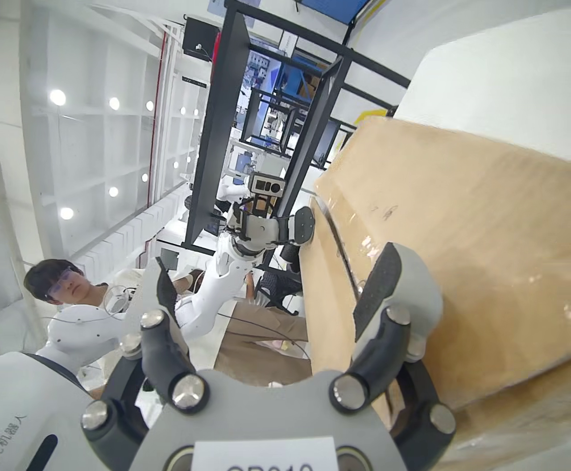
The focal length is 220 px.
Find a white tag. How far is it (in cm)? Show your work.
Location: (267, 455)
Edge pixels: (193, 453), (336, 453)
Apparent size = 336 − 193 = 143 px
Actual size ≈ 3.2 cm
Distance = focal length × actual size ÷ apparent size = 220 × 3.2 ÷ 143 = 4.9 cm
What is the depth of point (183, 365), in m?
0.064
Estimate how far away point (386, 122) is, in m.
0.228
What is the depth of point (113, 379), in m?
0.067
